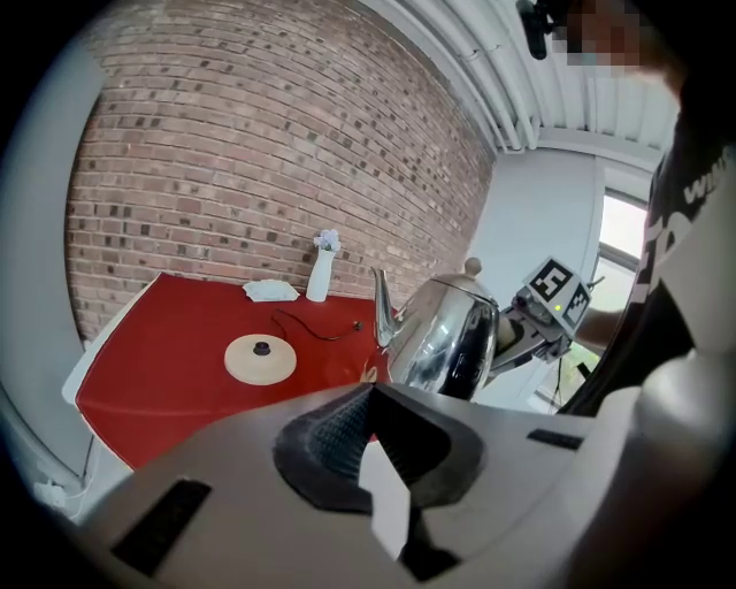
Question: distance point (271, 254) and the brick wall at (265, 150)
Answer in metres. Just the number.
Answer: 0.445

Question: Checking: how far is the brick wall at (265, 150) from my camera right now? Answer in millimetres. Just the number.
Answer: 509

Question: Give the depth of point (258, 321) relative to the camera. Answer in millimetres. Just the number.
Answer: 472

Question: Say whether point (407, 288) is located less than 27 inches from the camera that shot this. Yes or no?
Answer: No.

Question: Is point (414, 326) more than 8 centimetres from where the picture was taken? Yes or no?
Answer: Yes.

